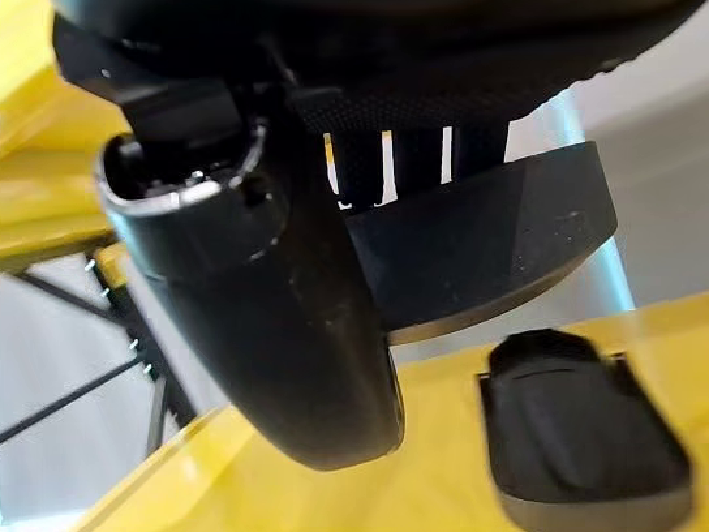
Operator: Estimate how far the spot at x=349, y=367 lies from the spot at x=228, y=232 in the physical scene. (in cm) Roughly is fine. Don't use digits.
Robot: three centimetres
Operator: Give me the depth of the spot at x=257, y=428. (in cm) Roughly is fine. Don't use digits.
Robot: eight centimetres
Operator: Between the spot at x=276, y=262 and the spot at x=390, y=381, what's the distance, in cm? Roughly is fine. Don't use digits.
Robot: four centimetres
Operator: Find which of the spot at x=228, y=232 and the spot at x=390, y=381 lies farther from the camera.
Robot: the spot at x=390, y=381
